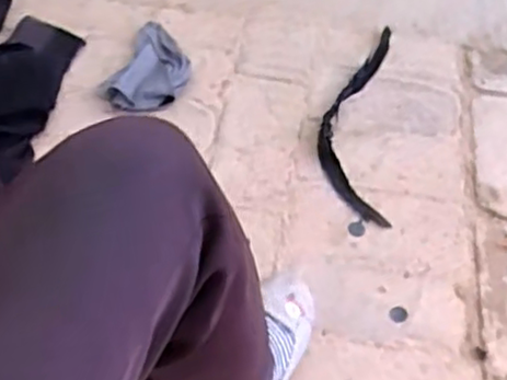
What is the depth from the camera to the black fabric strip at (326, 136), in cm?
110.4
